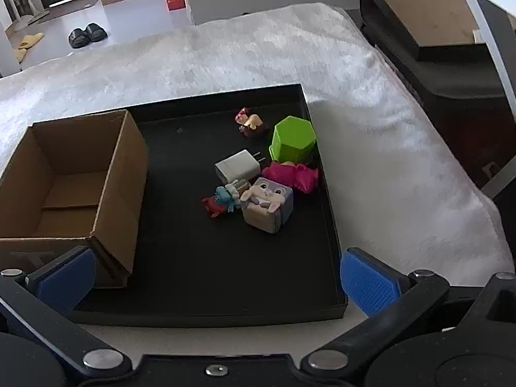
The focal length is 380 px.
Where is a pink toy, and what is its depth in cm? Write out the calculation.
Location: (298, 177)
Endpoints: (268, 165), (316, 183)
Span in the image = √((316 - 268)² + (183 - 165)²) = 51 px
Real span ≈ 5.7 cm
Distance from the camera = focal length × real span / span in the image = 380 × 5.7 / 51 = 42.5 cm
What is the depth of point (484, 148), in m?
0.614
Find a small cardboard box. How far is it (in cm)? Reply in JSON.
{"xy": [71, 183], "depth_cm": 48.9}
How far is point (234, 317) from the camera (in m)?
0.307
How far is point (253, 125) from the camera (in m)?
0.485
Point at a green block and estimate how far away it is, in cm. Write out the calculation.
Location: (293, 137)
Endpoints: (273, 136), (314, 145)
Span in the image = √((314 - 273)² + (145 - 136)²) = 42 px
Real span ≈ 4.7 cm
Distance from the camera = focal length × real span / span in the image = 380 × 4.7 / 42 = 42.5 cm
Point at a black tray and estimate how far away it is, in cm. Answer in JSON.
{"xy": [199, 271], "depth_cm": 37.3}
